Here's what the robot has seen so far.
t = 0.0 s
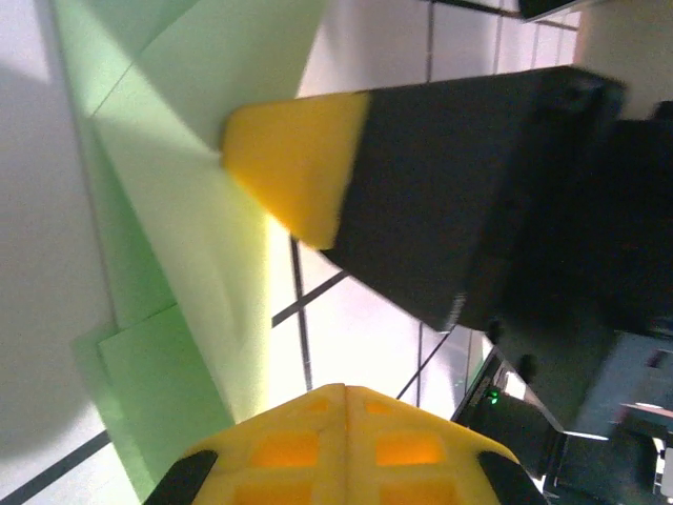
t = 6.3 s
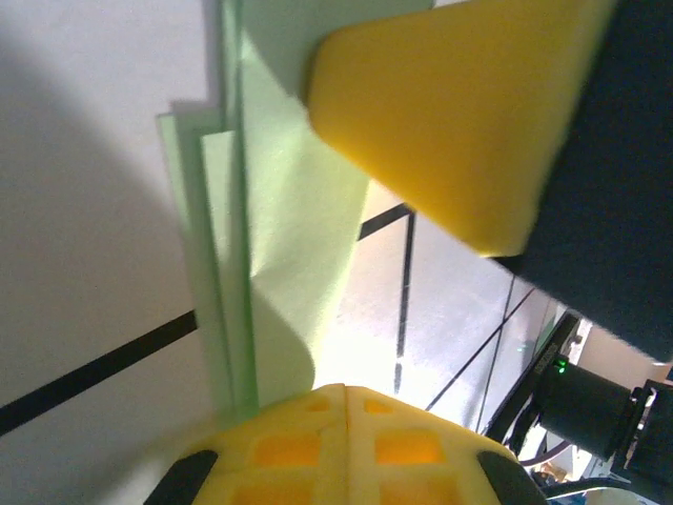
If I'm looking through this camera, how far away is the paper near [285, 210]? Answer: roughly 7.4 cm
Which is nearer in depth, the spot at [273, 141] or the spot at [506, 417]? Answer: the spot at [273, 141]
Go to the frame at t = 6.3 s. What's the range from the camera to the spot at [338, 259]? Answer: roughly 8.9 cm
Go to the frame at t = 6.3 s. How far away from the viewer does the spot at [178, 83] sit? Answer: roughly 5.3 cm
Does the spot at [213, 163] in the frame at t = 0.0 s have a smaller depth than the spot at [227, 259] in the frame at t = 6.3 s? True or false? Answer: false
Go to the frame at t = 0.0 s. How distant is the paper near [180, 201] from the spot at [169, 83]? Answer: roughly 2.6 cm
